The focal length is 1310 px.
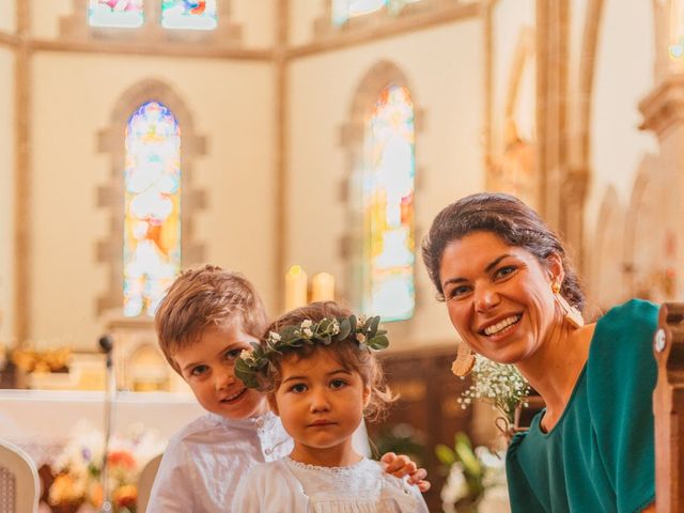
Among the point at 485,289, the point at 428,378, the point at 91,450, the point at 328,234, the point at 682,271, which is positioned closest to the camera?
the point at 485,289

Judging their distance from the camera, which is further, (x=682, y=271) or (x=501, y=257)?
(x=682, y=271)

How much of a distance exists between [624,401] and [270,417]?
3.40 ft

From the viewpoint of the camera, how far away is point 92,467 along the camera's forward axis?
443 cm

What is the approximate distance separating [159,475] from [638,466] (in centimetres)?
114

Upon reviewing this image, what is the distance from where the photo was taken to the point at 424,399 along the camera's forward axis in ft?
38.5

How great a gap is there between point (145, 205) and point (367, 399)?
490 inches

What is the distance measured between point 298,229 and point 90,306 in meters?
2.41

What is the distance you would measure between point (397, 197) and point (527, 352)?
11413 mm

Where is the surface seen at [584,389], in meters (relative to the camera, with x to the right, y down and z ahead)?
(0.42, 0.23, 2.26)

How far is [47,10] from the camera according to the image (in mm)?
14695

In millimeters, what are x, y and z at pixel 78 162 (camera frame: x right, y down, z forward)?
(-2915, -1035, 14461)

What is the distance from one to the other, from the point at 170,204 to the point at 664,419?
520 inches

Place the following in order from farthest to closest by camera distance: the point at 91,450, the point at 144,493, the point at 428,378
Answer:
1. the point at 428,378
2. the point at 91,450
3. the point at 144,493

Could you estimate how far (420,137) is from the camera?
13.2m

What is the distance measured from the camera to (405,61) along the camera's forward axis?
1346 cm

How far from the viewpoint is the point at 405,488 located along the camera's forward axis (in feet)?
8.45

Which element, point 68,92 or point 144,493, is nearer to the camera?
point 144,493

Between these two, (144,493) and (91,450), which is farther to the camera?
(91,450)

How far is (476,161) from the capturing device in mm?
12453

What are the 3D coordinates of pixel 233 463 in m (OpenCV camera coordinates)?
(-0.23, 0.45, 2.81)

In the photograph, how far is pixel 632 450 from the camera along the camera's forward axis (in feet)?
6.72

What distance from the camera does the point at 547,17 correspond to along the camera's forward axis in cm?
1016
